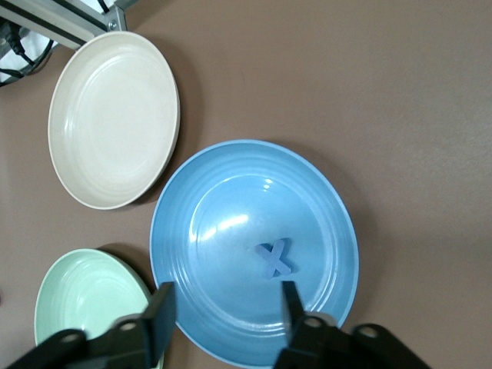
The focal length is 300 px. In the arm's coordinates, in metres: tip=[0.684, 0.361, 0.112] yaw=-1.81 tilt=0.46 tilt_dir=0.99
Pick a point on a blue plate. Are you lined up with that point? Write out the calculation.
Blue plate: at (248, 218)
Spot straight below the gripper: (286, 257)
Error right in the picture ≈ -0.036 m
Error up in the picture ≈ 0.032 m
Picture right, in the arm's axes = (cos(yaw), sin(yaw)) = (cos(-1.81), sin(-1.81)) = (-0.237, -0.972)
Picture up, in the arm's axes = (-sin(yaw), cos(yaw)) = (0.972, -0.237)
Move = error right × picture right + error up × picture up = -0.036 × (-0.237, -0.972) + 0.032 × (0.972, -0.237) = (0.040, 0.027) m
New position = tip + move = (0.684, 0.361) + (0.040, 0.027) = (0.724, 0.388) m
Distance to move = √(0.040² + 0.027²) = 0.048 m
Lined up (within 0.02 m)? 0.048 ≥ 0.02, so no
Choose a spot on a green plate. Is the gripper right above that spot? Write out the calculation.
Green plate: at (89, 288)
Spot straight below the gripper: (286, 257)
Error right in the picture ≈ -0.252 m
Error up in the picture ≈ -0.058 m
Picture right, in the arm's axes = (cos(yaw), sin(yaw)) = (cos(-1.81), sin(-1.81)) = (-0.237, -0.972)
Picture up, in the arm's axes = (-sin(yaw), cos(yaw)) = (0.972, -0.237)
Move = error right × picture right + error up × picture up = -0.252 × (-0.237, -0.972) + (-0.058) × (0.972, -0.237) = (0.003, 0.259) m
New position = tip + move = (0.684, 0.361) + (0.003, 0.259) = (0.687, 0.620) m
Distance to move = √(0.003² + 0.259²) = 0.259 m
Lined up (within 0.02 m)? 0.259 ≥ 0.02, so no
